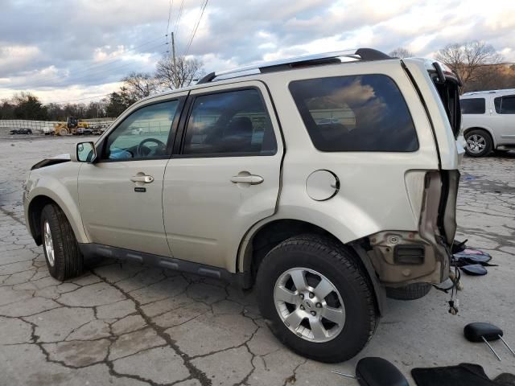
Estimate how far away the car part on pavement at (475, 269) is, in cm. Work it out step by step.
Endpoints: (460, 269), (487, 269)
Physical span ≈ 25.4 cm
Apparent span = 487 − 460 = 27 px
Focal length ≈ 410 px
Depth = focal length × physical span ÷ apparent span = 410 × 25.4 ÷ 27 = 385.7 cm
